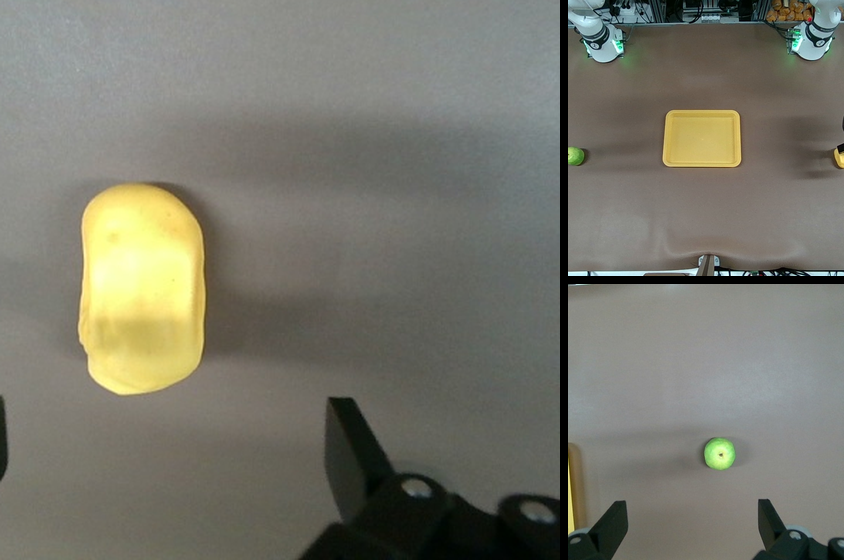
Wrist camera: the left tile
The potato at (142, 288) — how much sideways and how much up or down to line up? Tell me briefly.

12 millimeters to the left and 35 millimeters up, then it's aligned.

